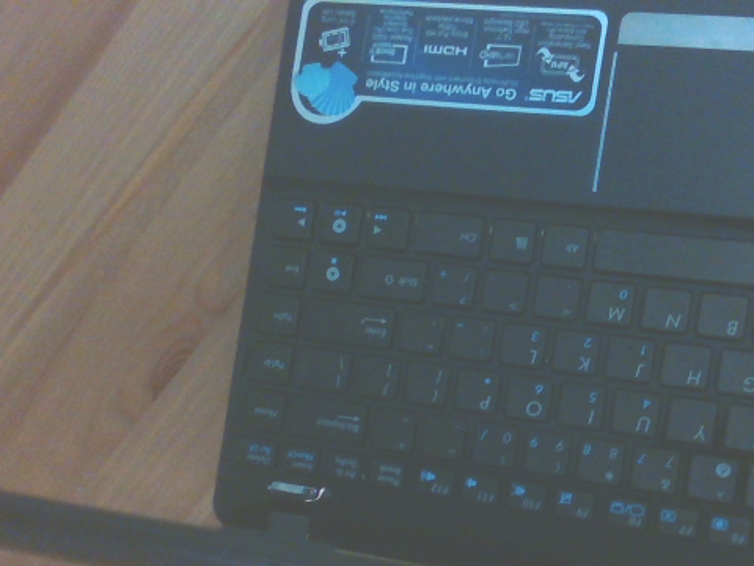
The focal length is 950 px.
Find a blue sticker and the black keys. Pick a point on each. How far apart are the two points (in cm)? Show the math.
Blue sticker: at (442, 62), depth ≈ 34.4 cm
Black keys: at (616, 409), depth ≈ 32.5 cm
Offset across the image ≈ 13.8 cm
Depth offset = 34.4 - 32.5 = 1.9 cm
Total distance = √(offset across the image² + depth offset²) = √(13.8² + 1.9²) = 13.9 cm
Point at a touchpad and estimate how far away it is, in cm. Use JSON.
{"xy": [742, 134], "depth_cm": 32.2}
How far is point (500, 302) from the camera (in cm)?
33.6
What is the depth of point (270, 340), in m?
0.352
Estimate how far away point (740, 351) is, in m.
0.318
